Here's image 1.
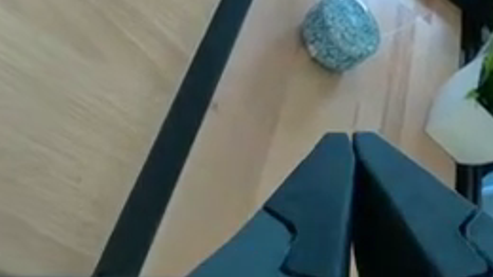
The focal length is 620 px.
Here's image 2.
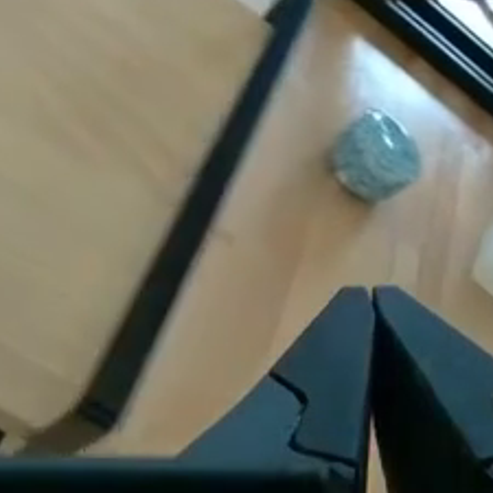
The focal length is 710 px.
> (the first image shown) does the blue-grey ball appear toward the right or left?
Right
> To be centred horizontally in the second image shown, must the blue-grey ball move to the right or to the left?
Left
